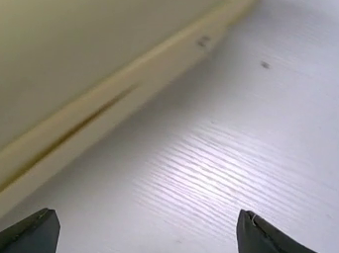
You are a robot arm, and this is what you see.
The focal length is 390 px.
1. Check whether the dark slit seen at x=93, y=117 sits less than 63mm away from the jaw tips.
No
